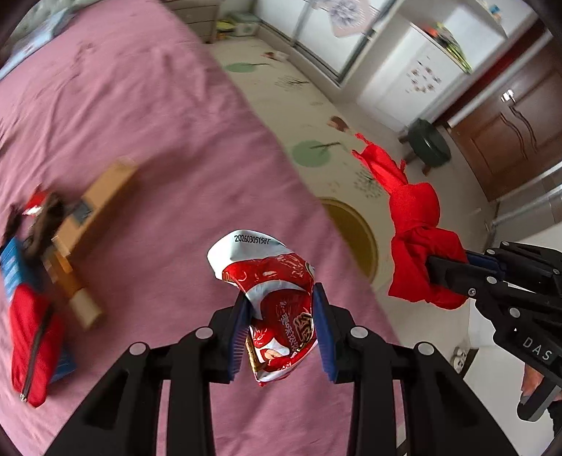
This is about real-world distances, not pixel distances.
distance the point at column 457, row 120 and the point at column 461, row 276 About 258.1 cm
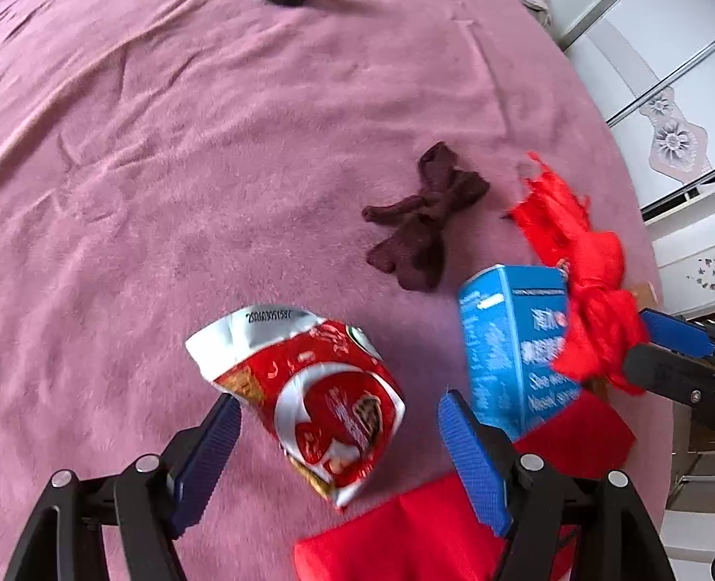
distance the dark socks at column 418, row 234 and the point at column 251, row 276 About 8.4 cm
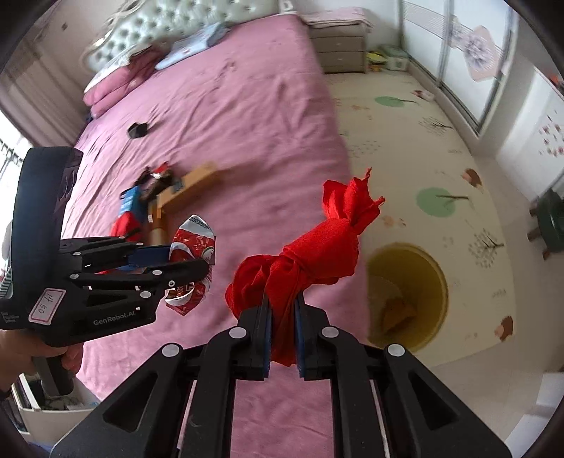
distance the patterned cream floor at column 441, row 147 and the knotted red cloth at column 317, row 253 About 121.9 cm
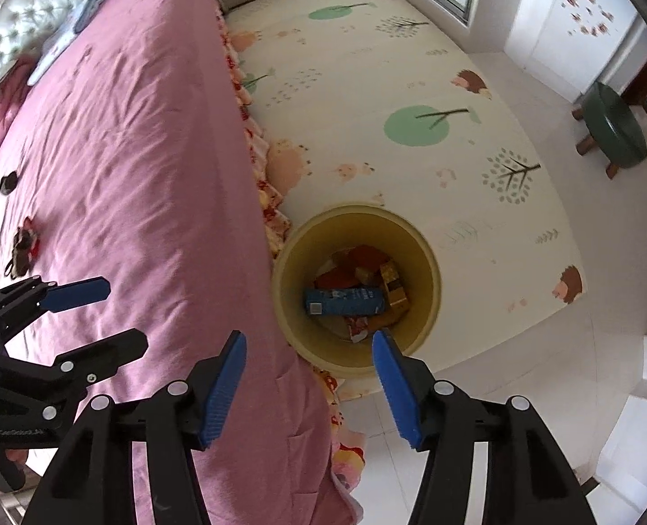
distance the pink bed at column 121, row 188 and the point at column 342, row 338 About 57.2 cm
